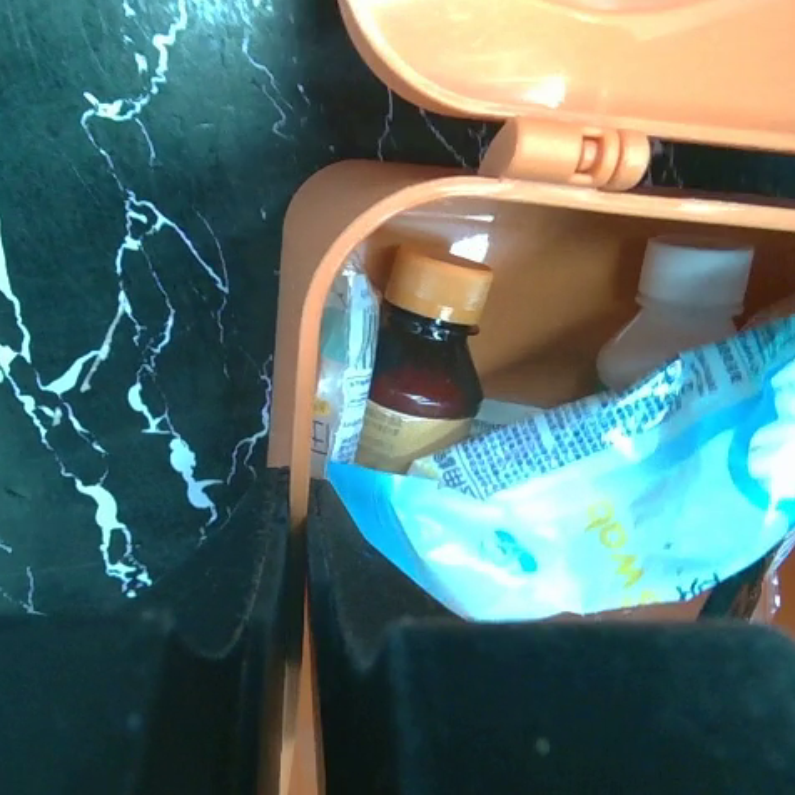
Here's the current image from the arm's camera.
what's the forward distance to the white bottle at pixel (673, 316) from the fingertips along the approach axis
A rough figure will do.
approximately 7cm
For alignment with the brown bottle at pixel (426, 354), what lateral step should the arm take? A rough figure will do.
3cm to the right
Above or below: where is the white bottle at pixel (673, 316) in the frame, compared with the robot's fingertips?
above
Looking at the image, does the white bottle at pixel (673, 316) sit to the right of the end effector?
yes
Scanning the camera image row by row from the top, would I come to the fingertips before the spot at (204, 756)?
yes
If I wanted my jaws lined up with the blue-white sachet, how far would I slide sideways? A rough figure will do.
9cm to the right
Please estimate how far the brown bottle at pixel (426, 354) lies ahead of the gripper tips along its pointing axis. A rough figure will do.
approximately 4cm
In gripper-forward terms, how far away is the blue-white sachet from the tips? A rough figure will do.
approximately 1cm
